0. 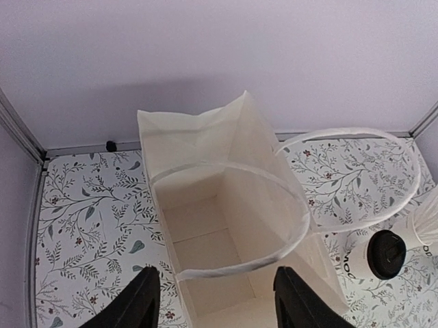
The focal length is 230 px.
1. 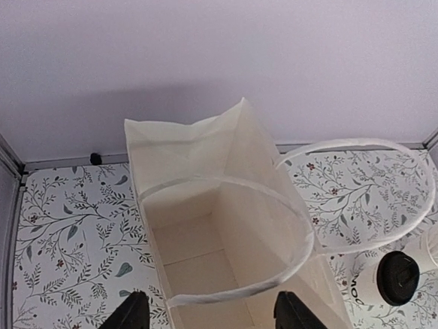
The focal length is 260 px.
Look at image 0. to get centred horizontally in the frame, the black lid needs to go left.
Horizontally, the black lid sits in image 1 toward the right.
